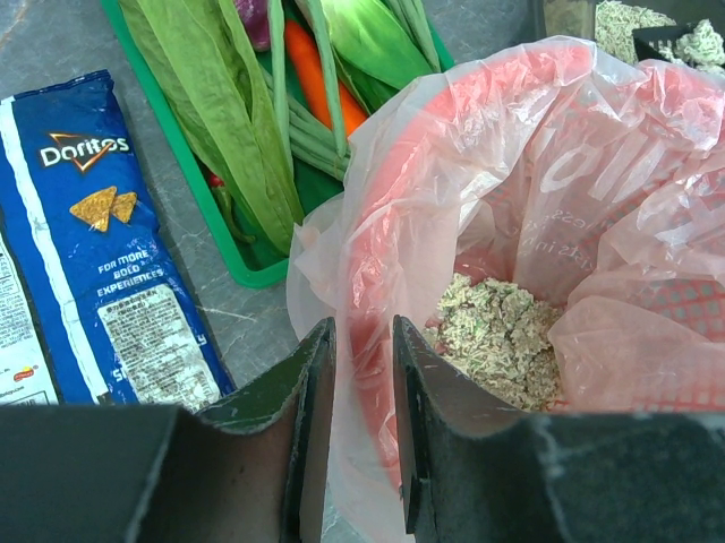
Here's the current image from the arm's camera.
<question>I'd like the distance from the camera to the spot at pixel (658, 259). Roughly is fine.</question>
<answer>Around 26 cm</answer>
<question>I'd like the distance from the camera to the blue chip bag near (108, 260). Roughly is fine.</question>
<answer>Around 31 cm</answer>
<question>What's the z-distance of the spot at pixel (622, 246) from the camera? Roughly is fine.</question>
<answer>Around 28 cm</answer>
